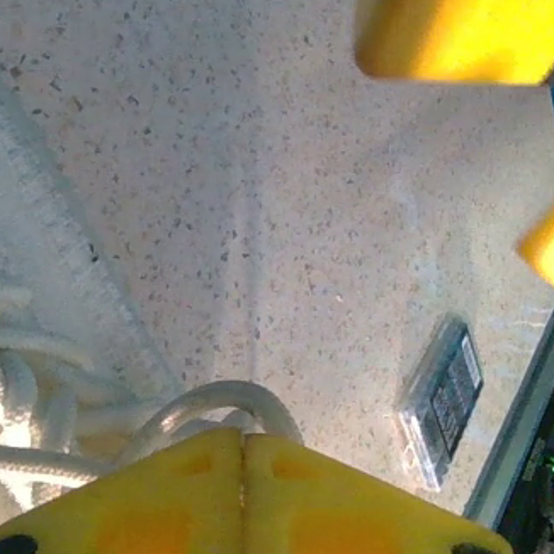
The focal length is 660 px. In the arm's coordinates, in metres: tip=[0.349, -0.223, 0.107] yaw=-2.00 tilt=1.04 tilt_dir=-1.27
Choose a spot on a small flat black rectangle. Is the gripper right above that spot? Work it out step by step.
Small flat black rectangle: at (446, 396)
Spot straight below the gripper: (69, 439)
Offset right in the picture ~ 0.281 m
Offset up in the picture ~ -0.019 m, after correcting for the viewing angle (in raw pixels, the point is above the landing spot)
Picture right, in the arm's axes = (cos(yaw), sin(yaw)) = (cos(-2.00), sin(-2.00)) = (-0.416, -0.909)
Picture up, in the arm's axes = (-sin(yaw), cos(yaw)) = (0.909, -0.416)
Move = offset right * picture right + offset up * picture up = 0.281 * (-0.416, -0.909) + (-0.019) * (0.909, -0.416) = (-0.134, -0.248) m
Goal = tip + move = (0.349, -0.223) + (-0.134, -0.248) = (0.215, -0.471) m
Length of the move = sqrt((-0.134)**2 + (-0.248)**2) = 0.282 m
Lined up (within 0.02 m)? 0.282 >= 0.02, so no
